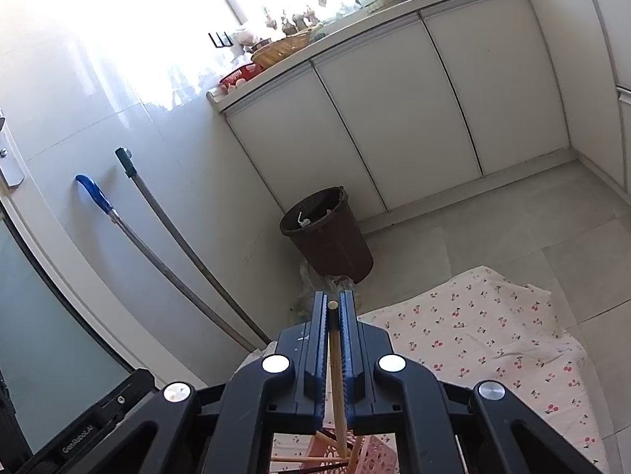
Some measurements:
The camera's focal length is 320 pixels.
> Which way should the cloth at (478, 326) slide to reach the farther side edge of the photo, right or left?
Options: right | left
left
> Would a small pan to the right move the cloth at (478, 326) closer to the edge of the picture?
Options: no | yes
no
